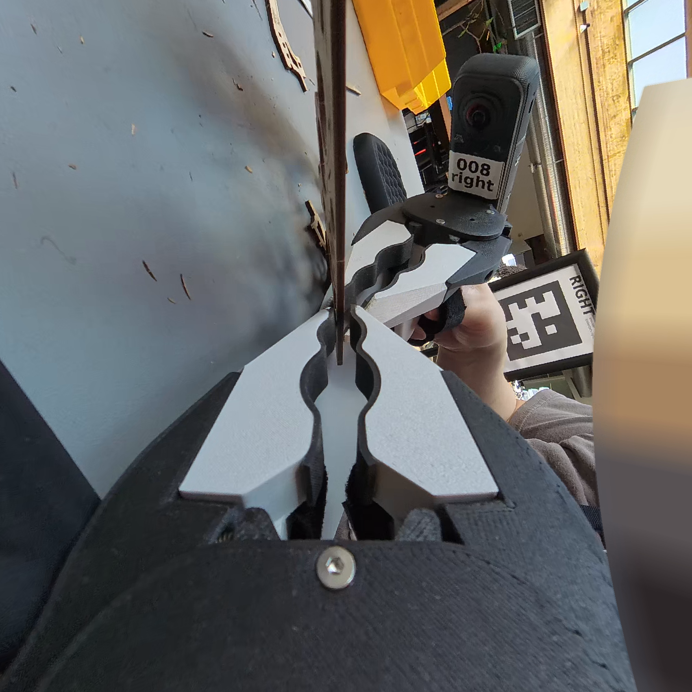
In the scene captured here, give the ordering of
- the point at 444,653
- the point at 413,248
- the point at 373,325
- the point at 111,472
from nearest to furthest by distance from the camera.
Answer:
the point at 444,653
the point at 111,472
the point at 373,325
the point at 413,248

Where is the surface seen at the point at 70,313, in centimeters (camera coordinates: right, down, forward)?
(-6.8, -0.8, 8.0)

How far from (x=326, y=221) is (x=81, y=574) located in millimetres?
126

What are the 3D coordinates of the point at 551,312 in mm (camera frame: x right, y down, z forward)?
(474, -82, 750)

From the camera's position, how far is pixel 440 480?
0.220 ft

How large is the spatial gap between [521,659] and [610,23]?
765.7 centimetres

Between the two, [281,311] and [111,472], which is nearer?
[111,472]

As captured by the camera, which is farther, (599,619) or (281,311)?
(281,311)

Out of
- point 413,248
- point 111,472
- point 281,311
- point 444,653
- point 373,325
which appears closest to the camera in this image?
point 444,653

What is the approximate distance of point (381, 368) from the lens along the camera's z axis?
9.7 cm

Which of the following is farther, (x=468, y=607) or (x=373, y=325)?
(x=373, y=325)

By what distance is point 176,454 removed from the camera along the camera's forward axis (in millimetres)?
73

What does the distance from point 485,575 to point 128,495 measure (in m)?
0.065

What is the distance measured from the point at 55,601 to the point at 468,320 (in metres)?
0.254

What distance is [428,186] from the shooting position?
2.058m

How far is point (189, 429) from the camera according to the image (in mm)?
79

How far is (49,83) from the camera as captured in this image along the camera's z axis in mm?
86

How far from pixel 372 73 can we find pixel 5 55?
54.4cm

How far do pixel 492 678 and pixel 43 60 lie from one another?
160mm

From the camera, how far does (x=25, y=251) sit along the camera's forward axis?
75 millimetres

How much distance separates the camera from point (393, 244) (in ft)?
0.681

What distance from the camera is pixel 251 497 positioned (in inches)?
2.56

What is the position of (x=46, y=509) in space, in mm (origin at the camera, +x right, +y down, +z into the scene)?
(-51, 28, 57)
